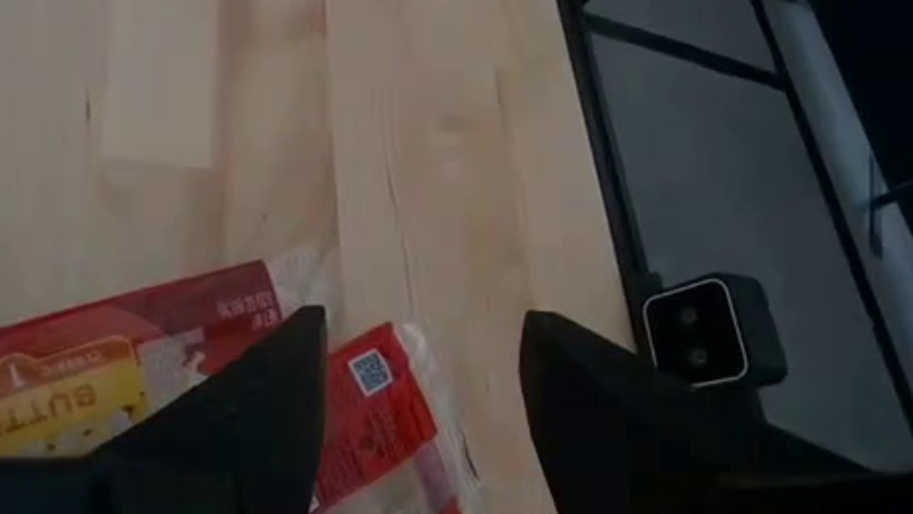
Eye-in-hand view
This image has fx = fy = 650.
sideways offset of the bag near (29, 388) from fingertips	Left by 10.4 centimeters.
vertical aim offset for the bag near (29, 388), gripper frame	Down by 4.5 centimeters.
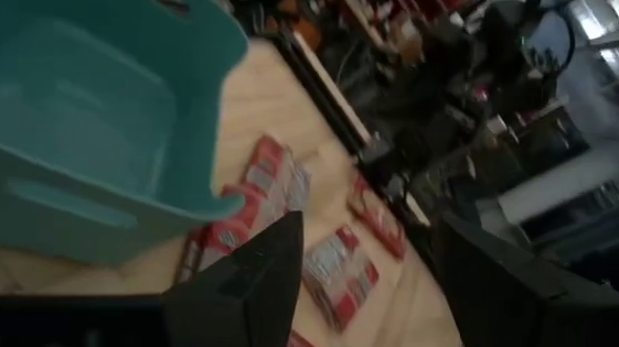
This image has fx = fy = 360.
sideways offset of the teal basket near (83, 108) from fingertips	Left by 24.2 centimeters.
